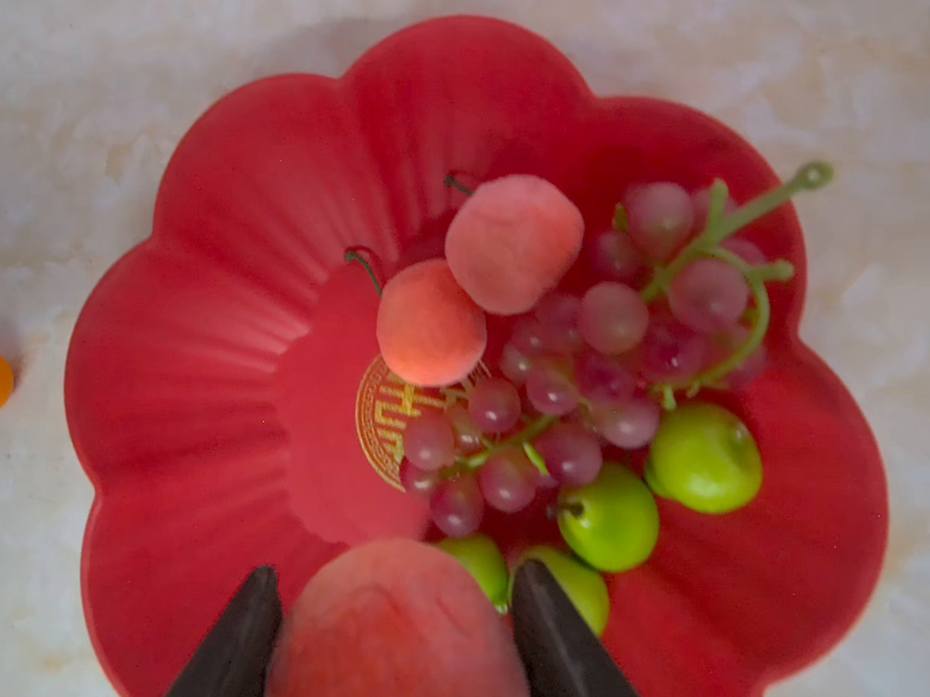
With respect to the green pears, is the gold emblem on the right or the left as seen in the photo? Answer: left
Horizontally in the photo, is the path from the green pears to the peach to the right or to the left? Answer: left
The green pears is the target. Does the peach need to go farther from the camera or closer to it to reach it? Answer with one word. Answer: farther
